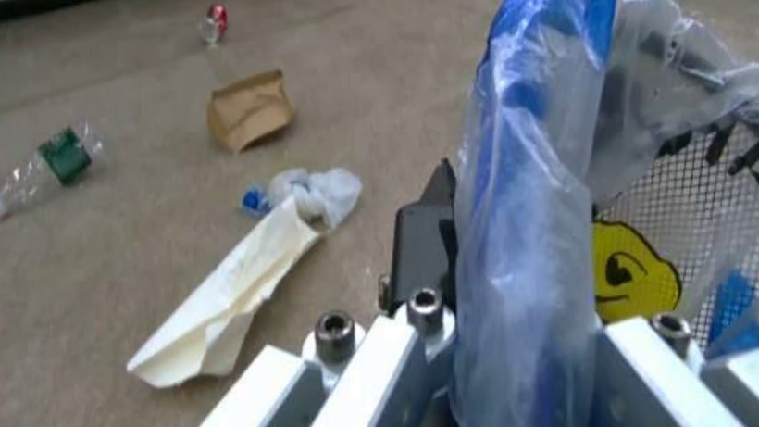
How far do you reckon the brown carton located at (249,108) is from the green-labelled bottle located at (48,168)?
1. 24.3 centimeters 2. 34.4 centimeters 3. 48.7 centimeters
2
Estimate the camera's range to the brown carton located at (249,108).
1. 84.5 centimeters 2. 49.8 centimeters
1
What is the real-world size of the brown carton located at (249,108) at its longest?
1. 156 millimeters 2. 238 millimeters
1
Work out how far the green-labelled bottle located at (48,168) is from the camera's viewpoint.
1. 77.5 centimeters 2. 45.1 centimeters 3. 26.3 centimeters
1
